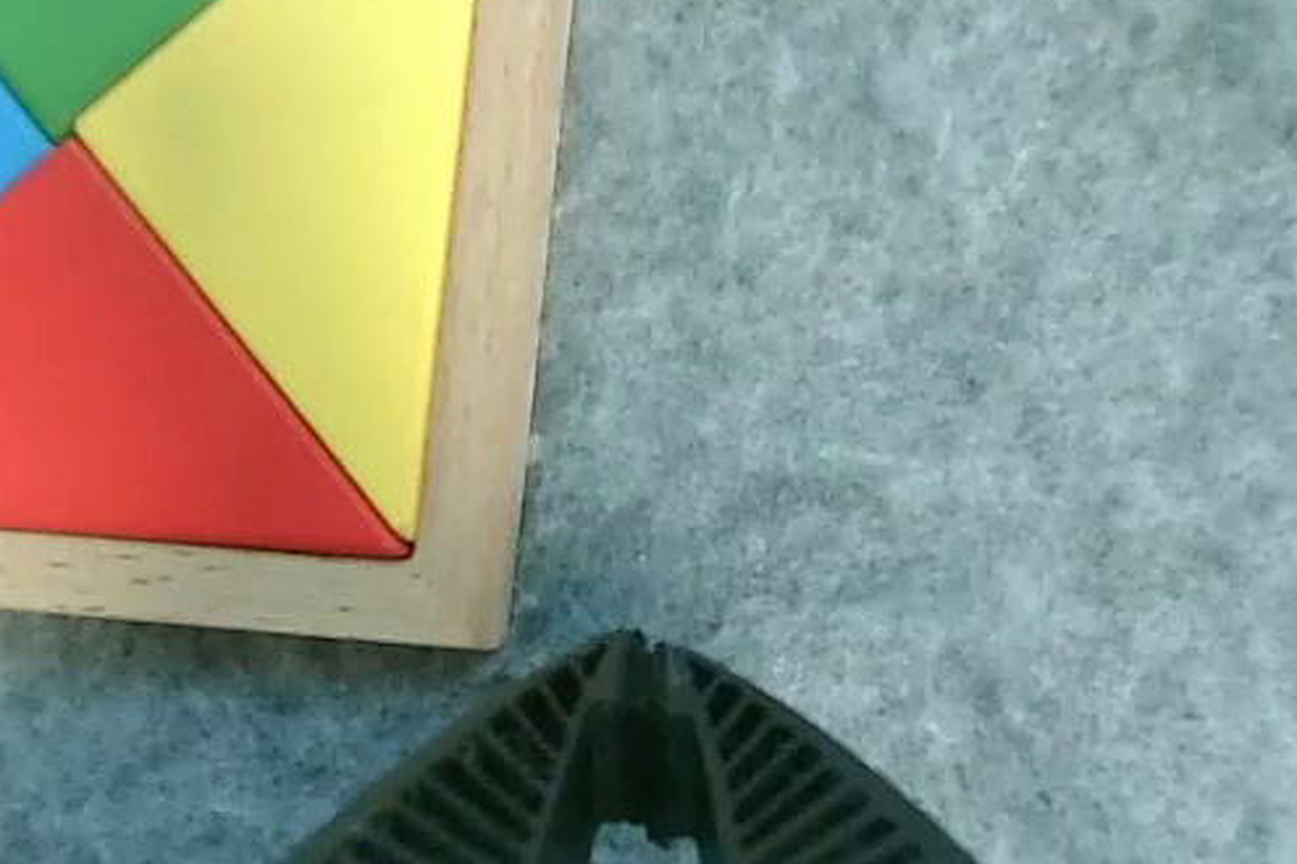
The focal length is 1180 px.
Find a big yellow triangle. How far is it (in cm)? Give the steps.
Position in the image: (282, 140)
Endpoints: (78, 133), (454, 176)
Size in pixels = √((454 − 78)² + (176 − 133)²) = 378 px
Real size ≈ 4.7 cm
Distance from the camera = focal length × real size ÷ size in pixels = 1180 × 4.7 ÷ 378 = 14.7 cm
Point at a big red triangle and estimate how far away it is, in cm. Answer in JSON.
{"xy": [48, 384], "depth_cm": 14.0}
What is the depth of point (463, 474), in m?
0.137
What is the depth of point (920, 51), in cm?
14.6
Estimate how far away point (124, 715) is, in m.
0.143
